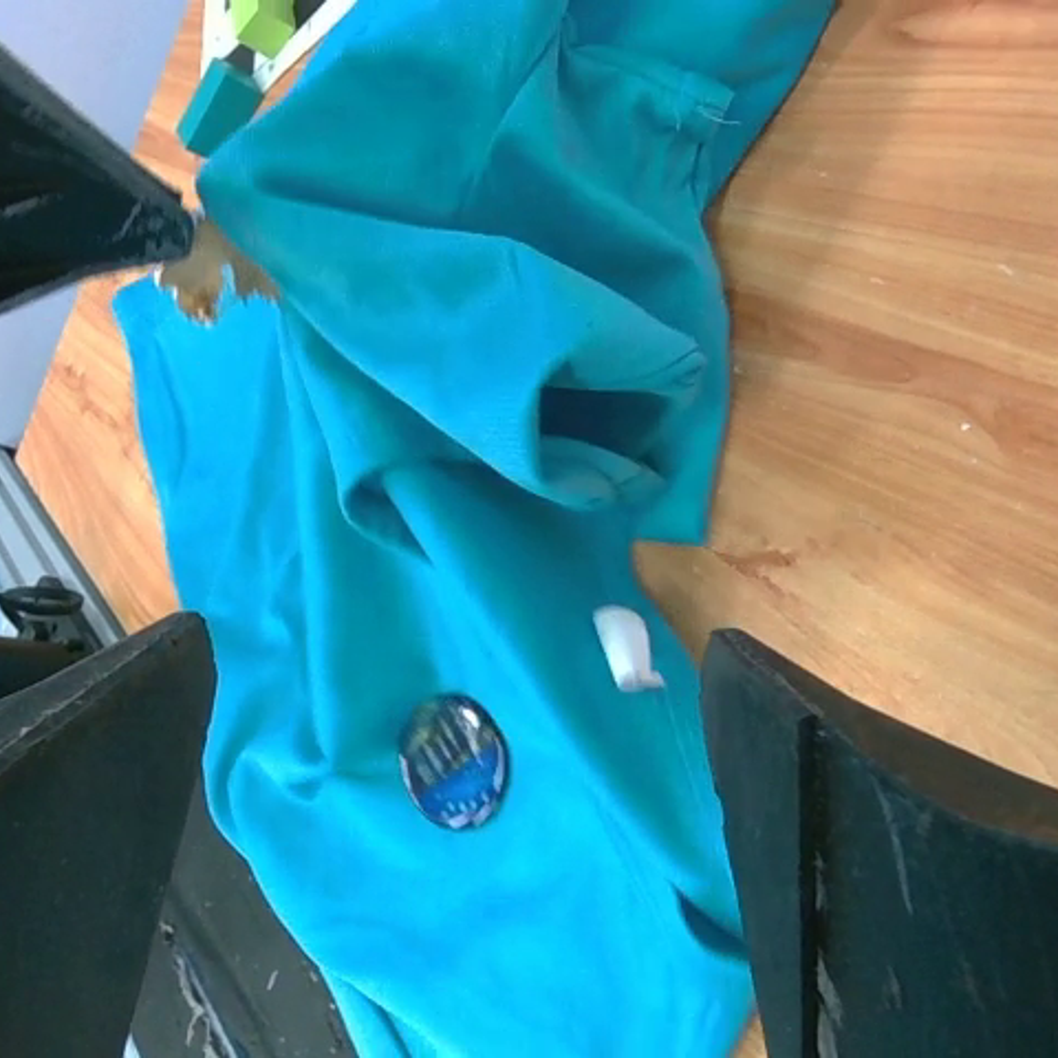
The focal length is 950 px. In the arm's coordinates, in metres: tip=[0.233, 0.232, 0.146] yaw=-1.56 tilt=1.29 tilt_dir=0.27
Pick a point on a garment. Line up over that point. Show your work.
Garment: at (463, 391)
Going straight down, the gripper lands at: (823, 710)
Error right in the picture ~ -0.026 m
Error up in the picture ~ 0.061 m
Picture right, in the arm's axes = (cos(yaw), sin(yaw)) = (cos(-1.56), sin(-1.56)) = (0.011, -1.000)
Picture up, in the arm's axes = (-sin(yaw), cos(yaw)) = (1.000, 0.011)
Move = error right * picture right + error up * picture up = -0.026 * (0.011, -1.000) + 0.061 * (1.000, 0.011) = (0.061, 0.027) m
New position = tip + move = (0.233, 0.232) + (0.061, 0.027) = (0.294, 0.259) m
Distance to move = sqrt(0.061**2 + 0.027**2) = 0.067 m
Lined up already (within 0.02 m)? 0.067 >= 0.02, so no
